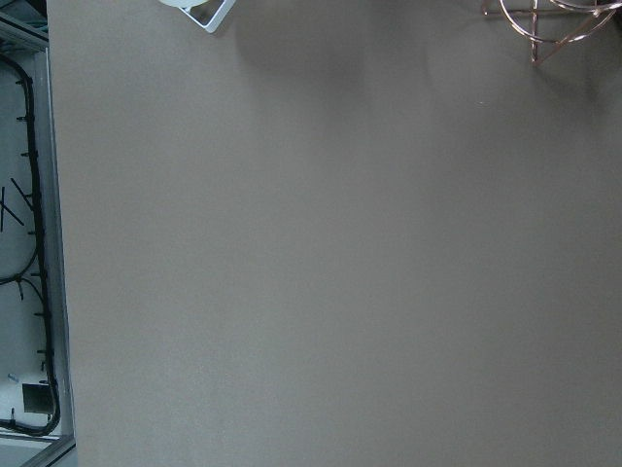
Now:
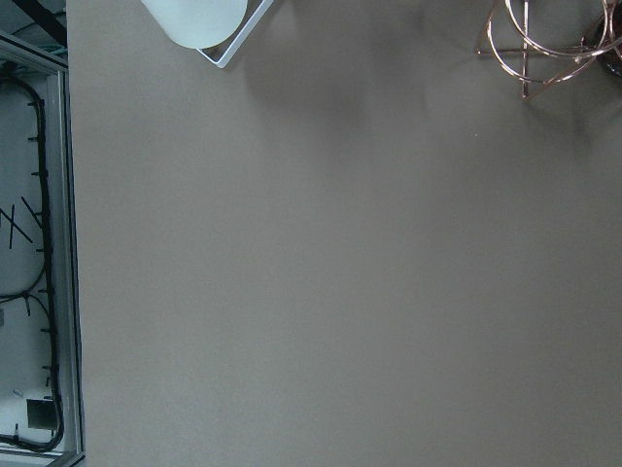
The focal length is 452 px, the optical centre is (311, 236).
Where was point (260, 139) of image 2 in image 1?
[253, 109]
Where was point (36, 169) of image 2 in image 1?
[26, 150]
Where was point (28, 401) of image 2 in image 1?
[24, 385]
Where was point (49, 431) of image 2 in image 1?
[45, 415]
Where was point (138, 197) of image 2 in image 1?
[125, 172]
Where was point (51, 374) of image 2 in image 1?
[45, 358]
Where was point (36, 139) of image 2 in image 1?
[25, 119]
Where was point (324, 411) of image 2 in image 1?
[321, 393]
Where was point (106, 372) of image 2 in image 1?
[95, 355]
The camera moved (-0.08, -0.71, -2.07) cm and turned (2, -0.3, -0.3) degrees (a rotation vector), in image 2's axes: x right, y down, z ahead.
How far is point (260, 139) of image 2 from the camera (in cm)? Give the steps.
Match in image 1: (253, 109)
Lens distortion: small
Without the rotation = (253, 109) rotated by (-2, 0.3, 0.3) degrees = (257, 126)
Shift in y = 126 − 139 = -13 px
Pixels from centre = 126 − 236 = -110 px
Depth = (focal length × move down − pixels from centre × move ahead) / shift = (452 × (-0.71) − (-110) × (-2.07)) / (-13) = (-320.92 − 227.7) / (-13) = -548.62 / (-13) = 42.2 cm
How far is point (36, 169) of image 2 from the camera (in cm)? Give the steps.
Match in image 1: (26, 150)
Lens distortion: small
Without the rotation = (26, 150) rotated by (-2, 0.3, 0.3) degrees = (31, 165)
Shift in x = 31 − 36 = -5 px, too small to triangulate
Depth by eye ≈ 124.1 cm
